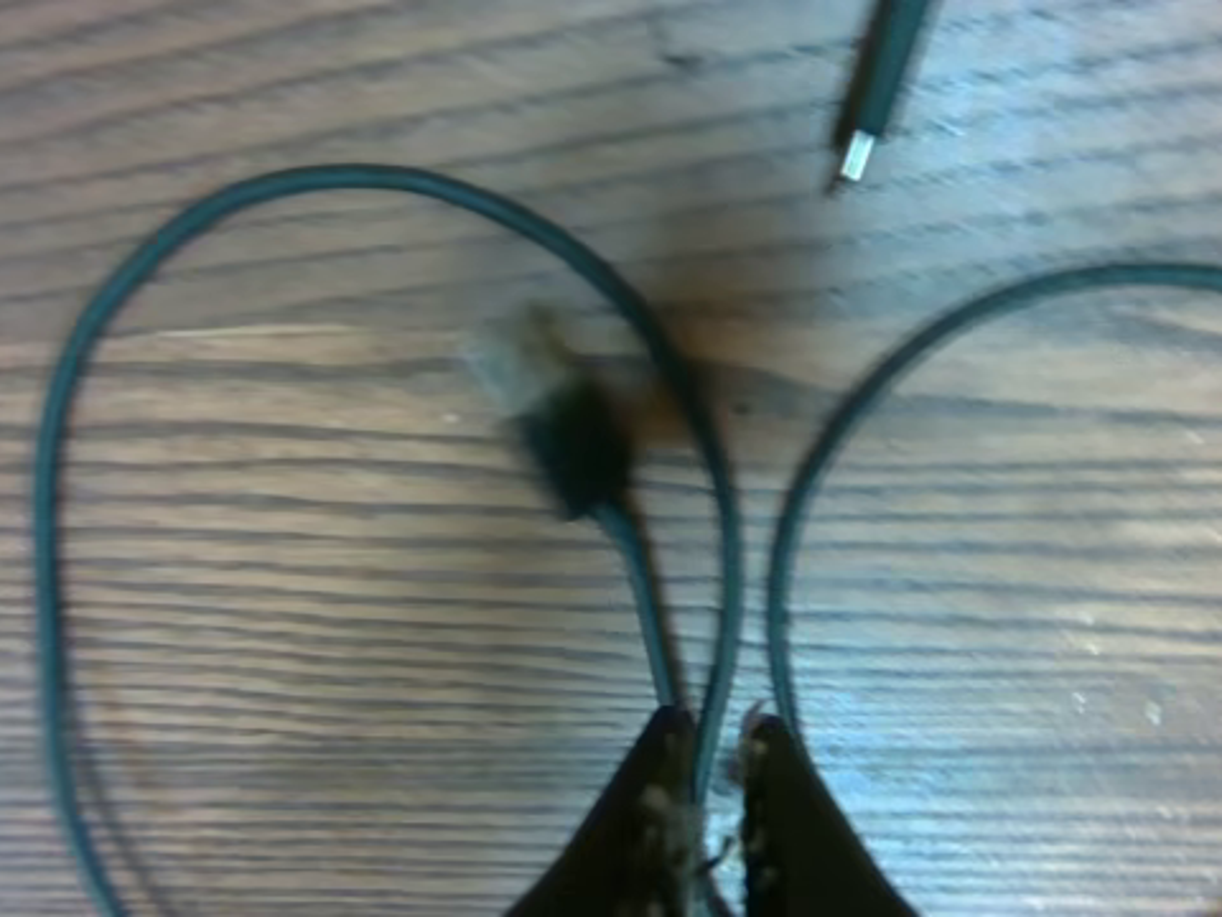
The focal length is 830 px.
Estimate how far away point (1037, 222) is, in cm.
12.1
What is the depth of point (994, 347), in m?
0.125
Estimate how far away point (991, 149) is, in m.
0.119
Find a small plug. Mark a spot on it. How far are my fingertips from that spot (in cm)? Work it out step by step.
Where the fingertips would meet: at (722, 753), depth ≈ 9.5 cm
Small plug: at (533, 378), depth ≈ 12.9 cm
Forward = object depth − fingertip depth = 12.9 − 9.5 = 3.4 cm
Right of the fingertips ≈ -3.0 cm
Down from the fingertips ≈ -4.6 cm
Distance = √(forward² + right² + down²) = √(3.4² + (-3.0)² + (-4.6)²) = 6.5 cm
